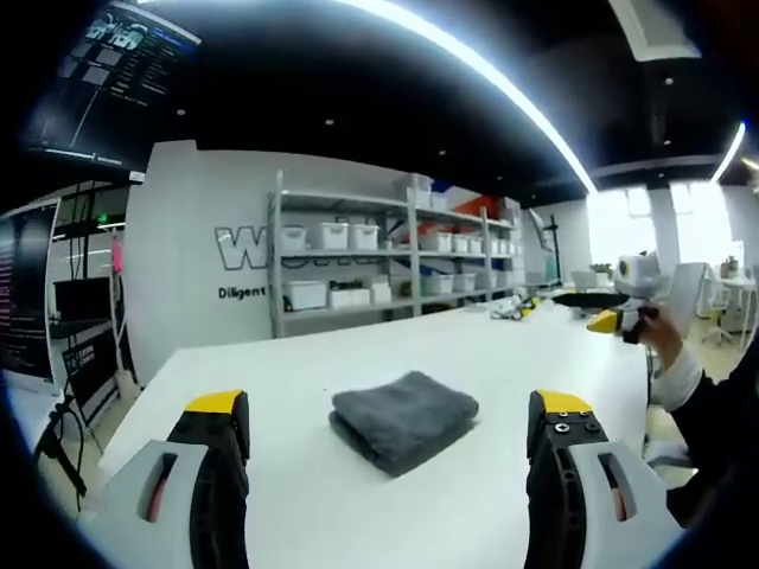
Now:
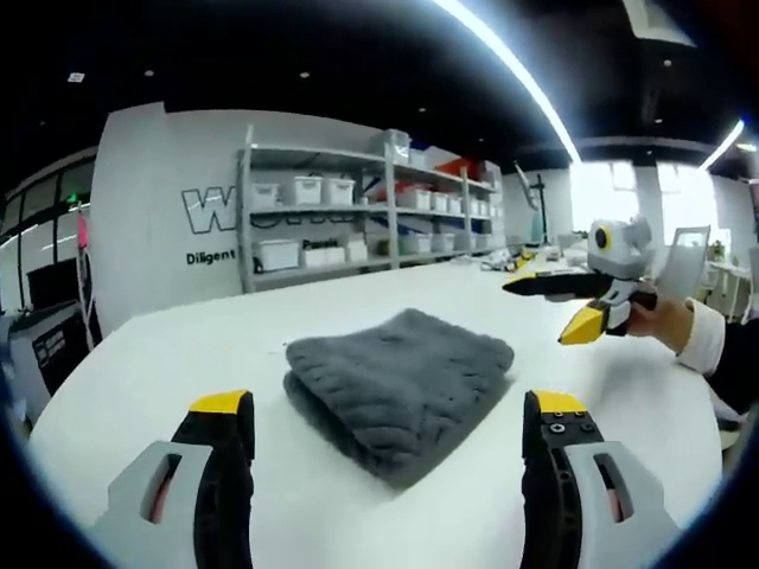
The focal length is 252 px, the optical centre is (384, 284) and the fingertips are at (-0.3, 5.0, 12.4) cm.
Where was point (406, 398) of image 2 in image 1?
[399, 430]
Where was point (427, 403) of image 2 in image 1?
[411, 433]
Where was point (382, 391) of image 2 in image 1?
[386, 425]
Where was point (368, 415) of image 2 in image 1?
[378, 436]
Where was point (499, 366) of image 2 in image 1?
[465, 414]
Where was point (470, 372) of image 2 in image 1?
[440, 417]
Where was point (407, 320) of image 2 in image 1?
[410, 380]
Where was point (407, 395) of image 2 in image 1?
[400, 428]
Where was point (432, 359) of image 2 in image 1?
[418, 408]
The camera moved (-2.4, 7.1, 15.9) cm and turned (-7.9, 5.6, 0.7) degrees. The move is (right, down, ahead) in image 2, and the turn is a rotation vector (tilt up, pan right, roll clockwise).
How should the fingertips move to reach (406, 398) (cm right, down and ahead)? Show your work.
Same point in image 1: (399, 430)
Lens distortion: too large to triangulate
Depth by eye ≈ 17.4 cm
Right of the camera ≈ 1.6 cm
Down from the camera ≈ 8.6 cm
Offset = (right, down, depth) − fingertips = (1.6, 8.6, 17.4) − (-0.3, 5.0, 12.4) = (1.9, 3.6, 5.0) cm
Between the fingers? no
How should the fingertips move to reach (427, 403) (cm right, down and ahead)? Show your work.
Same point in image 1: (411, 433)
Lens distortion: noticeable, but triangulation still works here
Corrected for the turn = (411, 433) rotated by (7.9, -5.6, -0.7) degrees = (387, 389)
Disparity in x = 387 − 427 = -40 px
Pixels from centre = 387 − 384 = 3 px
Depth = (focal length × move right − pixels from centre × move ahead) ÷ disparity = (252 × (-2.4) − 3 × 15.9) ÷ (-40) = (-604.8 − 47.7) ÷ (-40) = -652.5 ÷ (-40) = 16.3 cm
Right of the camera ≈ 3.1 cm
Down from the camera ≈ 8.5 cm
Offset = (right, down, depth) − fingertips = (3.1, 8.5, 16.3) − (-0.3, 5.0, 12.4) = (3.4, 3.5, 3.9) cm
Between the fingers? no
